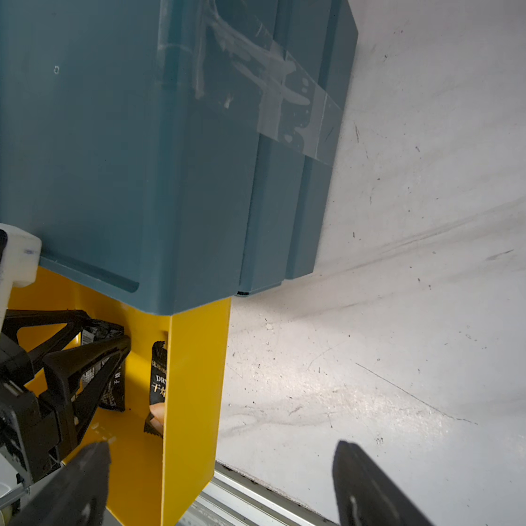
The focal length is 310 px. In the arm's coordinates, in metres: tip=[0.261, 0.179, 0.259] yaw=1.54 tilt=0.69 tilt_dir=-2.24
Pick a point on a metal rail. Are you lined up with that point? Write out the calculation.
Metal rail: pixel (269, 500)
Spot straight below the gripper: (367, 323)
Offset right in the picture ≈ -0.101 m
Offset up in the picture ≈ -0.213 m
Picture right, in the arm's axes = (cos(yaw), sin(yaw)) = (cos(1.54), sin(1.54)) = (0.031, 1.000)
Picture up, in the arm's axes = (-sin(yaw), cos(yaw)) = (-1.000, 0.031)
Move = offset right × picture right + offset up × picture up = -0.101 × (0.031, 1.000) + (-0.213) × (-1.000, 0.031) = (0.210, -0.108) m
New position = tip + move = (0.261, 0.179) + (0.210, -0.108) = (0.471, 0.071) m
Length of the move = √(0.210² + (-0.108)²) = 0.236 m
Lined up (within 0.02 m)? 0.236 ≥ 0.02, so no
